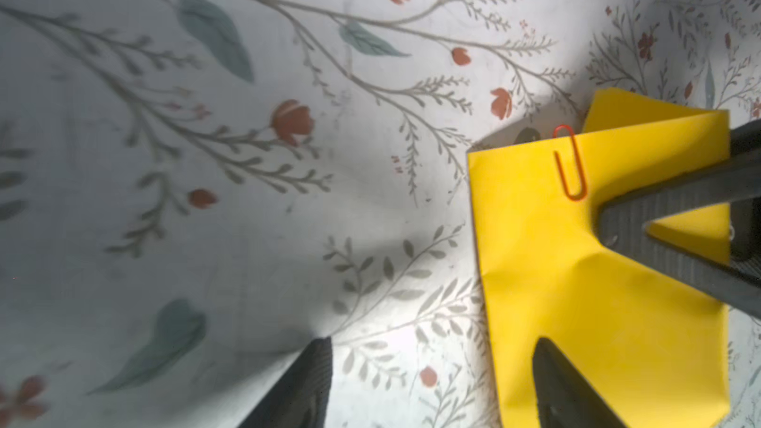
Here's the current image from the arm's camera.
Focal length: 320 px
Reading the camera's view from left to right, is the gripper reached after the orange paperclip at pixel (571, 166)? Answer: No.
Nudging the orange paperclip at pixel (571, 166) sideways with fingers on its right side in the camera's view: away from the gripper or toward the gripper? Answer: Toward the gripper.
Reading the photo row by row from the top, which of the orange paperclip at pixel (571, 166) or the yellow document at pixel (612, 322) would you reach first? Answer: The orange paperclip.
